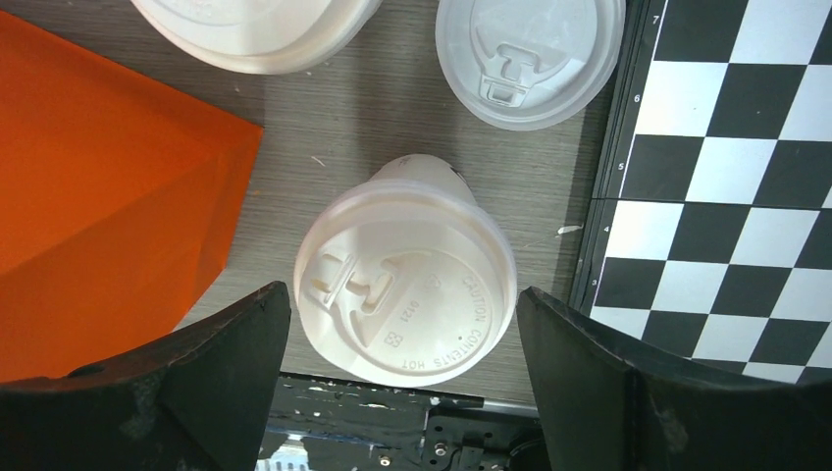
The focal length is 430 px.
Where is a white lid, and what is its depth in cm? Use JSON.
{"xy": [527, 51], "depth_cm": 21.9}
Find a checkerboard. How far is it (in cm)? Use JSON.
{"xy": [702, 279], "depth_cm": 25.3}
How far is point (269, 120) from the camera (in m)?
0.25
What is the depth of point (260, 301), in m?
0.12
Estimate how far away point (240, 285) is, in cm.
30.8
